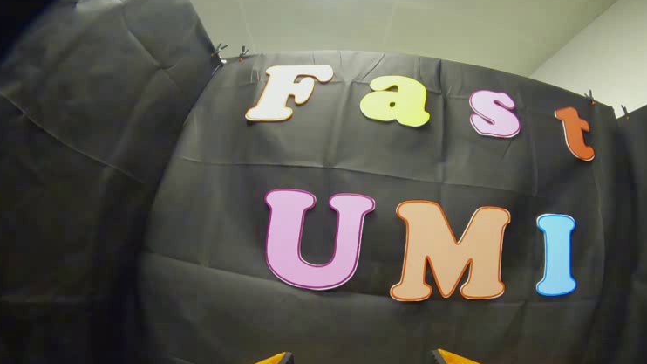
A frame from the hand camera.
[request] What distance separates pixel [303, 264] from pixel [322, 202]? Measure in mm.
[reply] 196 millimeters or so.
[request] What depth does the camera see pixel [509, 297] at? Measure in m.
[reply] It's about 0.556 meters away.
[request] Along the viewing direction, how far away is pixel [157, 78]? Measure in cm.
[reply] 71.5 centimeters.
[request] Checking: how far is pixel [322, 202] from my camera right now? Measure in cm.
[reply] I'd estimate 76.2 centimeters.
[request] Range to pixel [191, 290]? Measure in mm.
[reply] About 688 millimeters from the camera.
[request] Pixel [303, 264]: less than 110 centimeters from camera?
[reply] Yes
